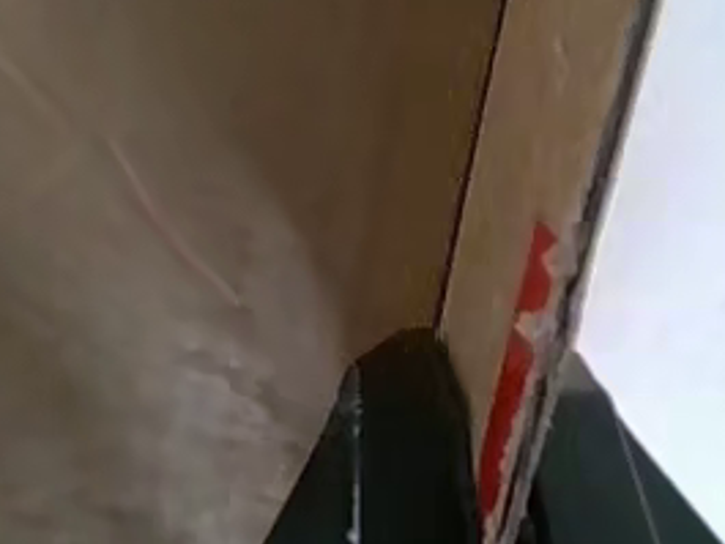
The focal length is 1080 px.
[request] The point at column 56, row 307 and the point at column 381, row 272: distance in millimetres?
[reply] Around 30 mm
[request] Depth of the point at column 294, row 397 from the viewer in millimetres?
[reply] Around 104 mm
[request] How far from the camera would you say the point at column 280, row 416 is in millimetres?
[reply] Around 104 mm
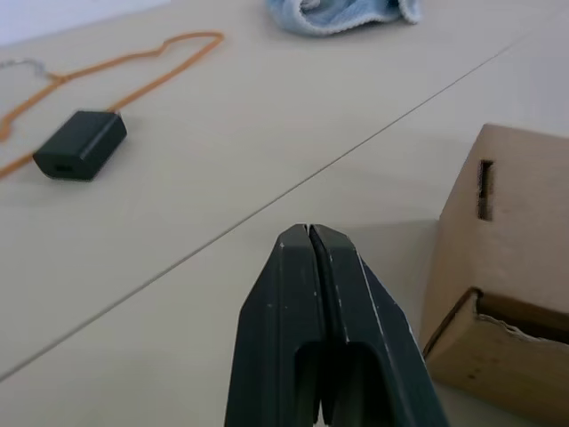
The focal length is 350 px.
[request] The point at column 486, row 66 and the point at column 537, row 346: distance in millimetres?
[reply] Around 321 mm
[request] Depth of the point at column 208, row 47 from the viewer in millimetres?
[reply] Around 390 mm
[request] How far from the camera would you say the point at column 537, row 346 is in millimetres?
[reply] Around 90 mm
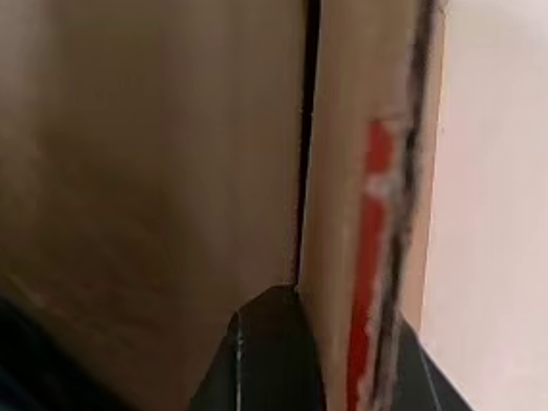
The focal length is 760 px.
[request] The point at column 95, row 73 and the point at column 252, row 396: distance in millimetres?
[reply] Around 51 mm
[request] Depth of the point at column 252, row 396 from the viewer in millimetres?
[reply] Around 70 mm
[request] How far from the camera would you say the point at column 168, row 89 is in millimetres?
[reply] Around 99 mm
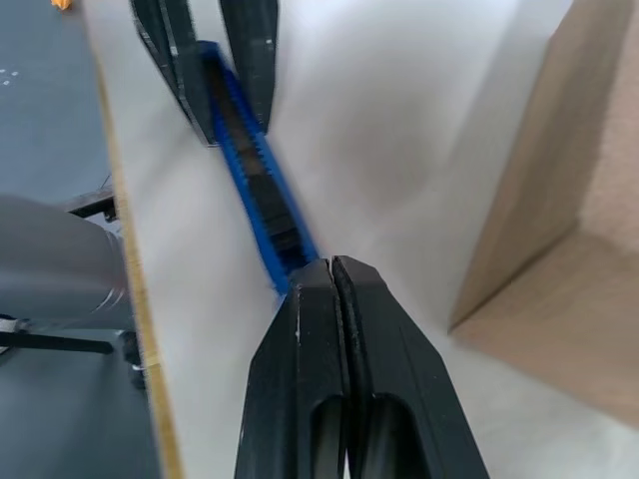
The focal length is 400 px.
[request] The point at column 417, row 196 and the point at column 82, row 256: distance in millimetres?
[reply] Around 290 mm
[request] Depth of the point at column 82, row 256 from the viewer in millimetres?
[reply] Around 316 mm
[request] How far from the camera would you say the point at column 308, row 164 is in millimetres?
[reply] Around 139 mm
